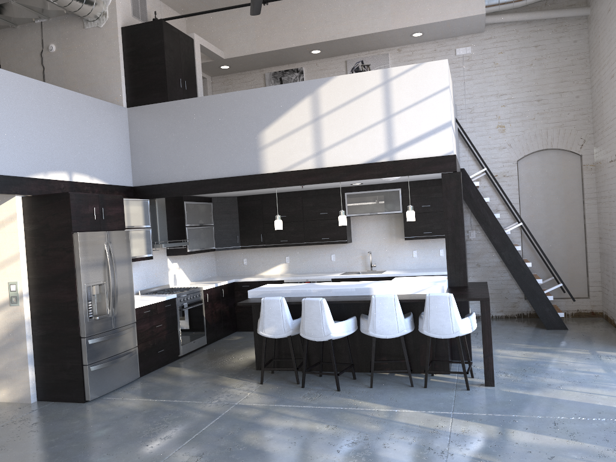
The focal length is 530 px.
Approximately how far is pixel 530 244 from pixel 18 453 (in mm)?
7448

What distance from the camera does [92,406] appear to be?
5375 millimetres

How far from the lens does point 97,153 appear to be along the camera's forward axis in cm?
682

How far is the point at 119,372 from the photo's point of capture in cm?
595

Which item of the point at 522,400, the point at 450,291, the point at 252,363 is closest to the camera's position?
the point at 522,400

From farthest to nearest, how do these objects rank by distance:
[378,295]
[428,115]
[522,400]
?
[428,115]
[378,295]
[522,400]

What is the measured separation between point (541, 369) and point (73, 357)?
492 cm

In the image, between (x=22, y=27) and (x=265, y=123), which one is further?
(x=22, y=27)

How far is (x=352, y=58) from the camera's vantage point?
9.21 m

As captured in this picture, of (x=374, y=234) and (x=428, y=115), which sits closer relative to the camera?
(x=428, y=115)

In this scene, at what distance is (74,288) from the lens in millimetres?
5493

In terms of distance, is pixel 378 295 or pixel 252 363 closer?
pixel 378 295

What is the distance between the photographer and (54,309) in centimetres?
558

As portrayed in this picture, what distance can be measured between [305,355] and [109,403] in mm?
2049

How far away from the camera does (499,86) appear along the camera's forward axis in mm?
8518

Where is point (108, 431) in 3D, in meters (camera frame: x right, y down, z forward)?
(-1.74, 1.68, 4.67)

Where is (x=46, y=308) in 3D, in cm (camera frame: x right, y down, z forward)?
(-276, 73, 562)

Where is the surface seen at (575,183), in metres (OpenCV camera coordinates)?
(4.17, -0.86, 8.30)

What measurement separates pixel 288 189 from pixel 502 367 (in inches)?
165

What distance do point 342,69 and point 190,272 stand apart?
171 inches

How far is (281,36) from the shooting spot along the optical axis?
8.71m

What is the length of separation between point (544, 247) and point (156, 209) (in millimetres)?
5997

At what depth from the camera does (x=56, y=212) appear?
5.53 meters
